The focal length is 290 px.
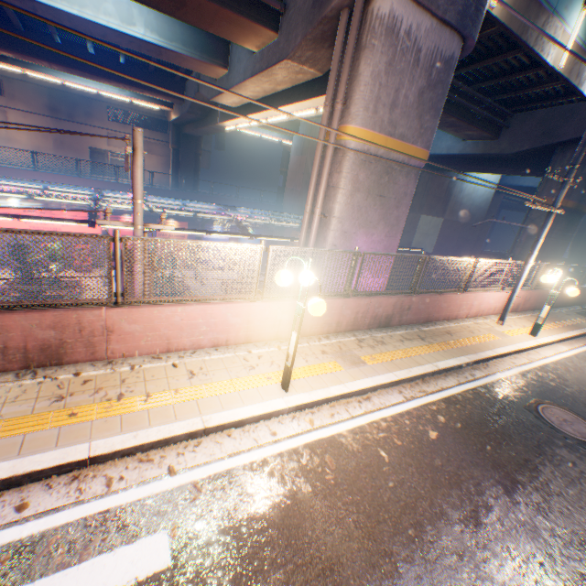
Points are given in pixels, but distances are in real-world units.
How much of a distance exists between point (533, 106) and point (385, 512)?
1973 centimetres

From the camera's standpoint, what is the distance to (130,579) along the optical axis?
108 inches

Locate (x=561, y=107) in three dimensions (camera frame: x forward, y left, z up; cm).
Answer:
(1410, -1293, 892)

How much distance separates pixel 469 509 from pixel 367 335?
4404mm

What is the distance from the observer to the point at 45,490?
10.8ft

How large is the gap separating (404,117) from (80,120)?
143ft

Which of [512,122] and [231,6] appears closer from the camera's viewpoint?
[231,6]

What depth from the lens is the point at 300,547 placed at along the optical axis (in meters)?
3.22

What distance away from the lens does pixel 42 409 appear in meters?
4.02

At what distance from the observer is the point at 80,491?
11.0ft

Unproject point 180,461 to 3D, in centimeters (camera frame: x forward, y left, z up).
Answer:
(388, 149, -224)

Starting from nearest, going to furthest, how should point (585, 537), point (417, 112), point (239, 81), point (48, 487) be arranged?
point (48, 487) → point (585, 537) → point (417, 112) → point (239, 81)

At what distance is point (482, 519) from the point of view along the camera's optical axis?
389cm

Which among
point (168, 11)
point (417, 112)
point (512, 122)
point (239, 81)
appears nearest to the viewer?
point (417, 112)

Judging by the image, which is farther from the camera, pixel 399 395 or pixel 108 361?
pixel 399 395

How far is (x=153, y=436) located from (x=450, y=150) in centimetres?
2213

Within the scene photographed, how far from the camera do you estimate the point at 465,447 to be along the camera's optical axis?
5059 millimetres

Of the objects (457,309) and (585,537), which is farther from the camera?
(457,309)

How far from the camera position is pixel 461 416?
5.82 meters

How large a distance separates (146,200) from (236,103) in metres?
8.10

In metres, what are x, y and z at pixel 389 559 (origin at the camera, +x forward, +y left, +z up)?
(3.26, -1.08, -2.97)

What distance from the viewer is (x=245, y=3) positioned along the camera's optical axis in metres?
8.78

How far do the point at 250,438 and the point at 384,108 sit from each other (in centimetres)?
826
